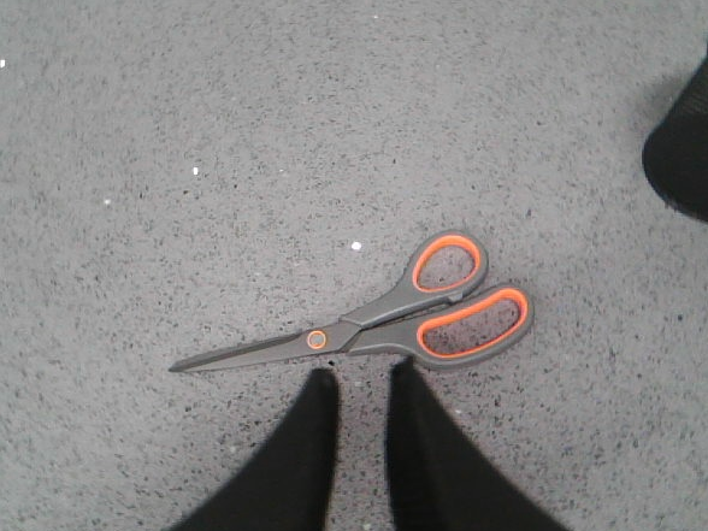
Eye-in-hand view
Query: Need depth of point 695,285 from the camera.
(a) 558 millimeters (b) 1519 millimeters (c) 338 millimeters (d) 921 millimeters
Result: (c)
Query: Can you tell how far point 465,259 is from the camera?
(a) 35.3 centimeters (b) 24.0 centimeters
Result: (a)
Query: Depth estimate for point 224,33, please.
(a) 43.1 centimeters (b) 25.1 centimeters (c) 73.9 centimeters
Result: (a)
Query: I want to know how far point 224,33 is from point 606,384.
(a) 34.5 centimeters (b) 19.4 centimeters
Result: (a)
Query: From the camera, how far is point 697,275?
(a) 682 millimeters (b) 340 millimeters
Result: (b)
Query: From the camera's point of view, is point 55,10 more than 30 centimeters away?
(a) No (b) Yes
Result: (b)
